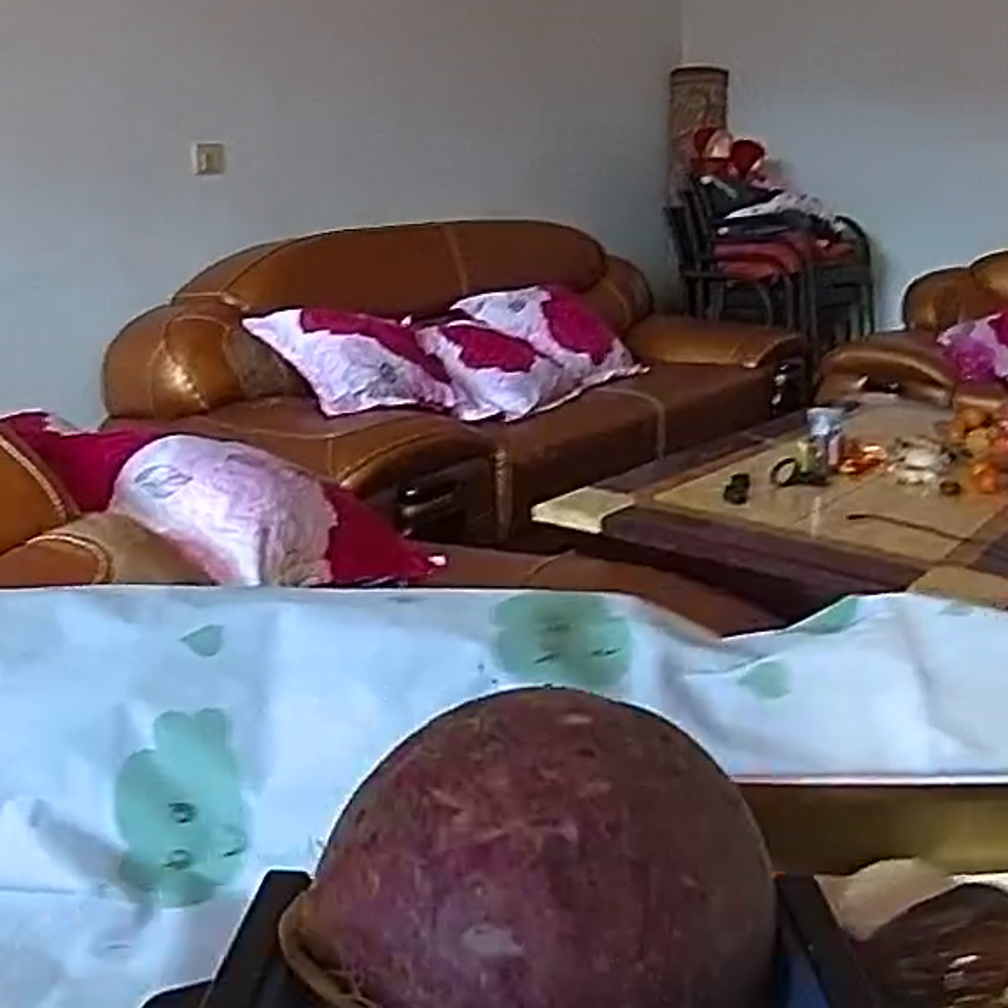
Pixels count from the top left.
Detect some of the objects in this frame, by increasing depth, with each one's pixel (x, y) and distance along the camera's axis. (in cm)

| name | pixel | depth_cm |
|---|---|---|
| pink and white pillow | [363, 546] | 152.2 |
| pink and white pillow | [352, 363] | 238.0 |
| brown leather sofa | [189, 359] | 241.2 |
| pink and white pillow | [494, 373] | 266.9 |
| pink and white pillow | [559, 324] | 306.7 |

